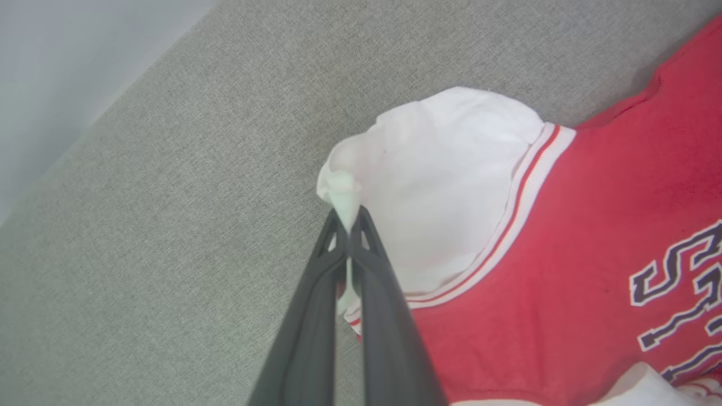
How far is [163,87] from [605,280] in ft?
1.065

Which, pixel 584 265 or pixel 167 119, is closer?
pixel 584 265

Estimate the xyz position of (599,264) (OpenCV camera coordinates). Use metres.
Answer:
(0.147, 0.044, 0.163)

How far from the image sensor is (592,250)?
0.164m

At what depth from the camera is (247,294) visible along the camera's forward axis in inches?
7.02

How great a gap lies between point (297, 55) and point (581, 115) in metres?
0.186

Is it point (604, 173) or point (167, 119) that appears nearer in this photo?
point (604, 173)

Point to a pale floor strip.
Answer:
[57, 68]

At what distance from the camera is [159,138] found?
7.55 inches

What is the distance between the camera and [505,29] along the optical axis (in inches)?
6.74

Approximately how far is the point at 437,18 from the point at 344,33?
0.200ft

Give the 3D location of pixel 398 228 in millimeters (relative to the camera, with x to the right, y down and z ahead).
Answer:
(22, 21, 162)

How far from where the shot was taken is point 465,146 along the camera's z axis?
6.40 inches

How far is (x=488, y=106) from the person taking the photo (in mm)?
162

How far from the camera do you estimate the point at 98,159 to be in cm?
19.8

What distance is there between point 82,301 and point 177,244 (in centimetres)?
9.2

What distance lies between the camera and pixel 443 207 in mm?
163
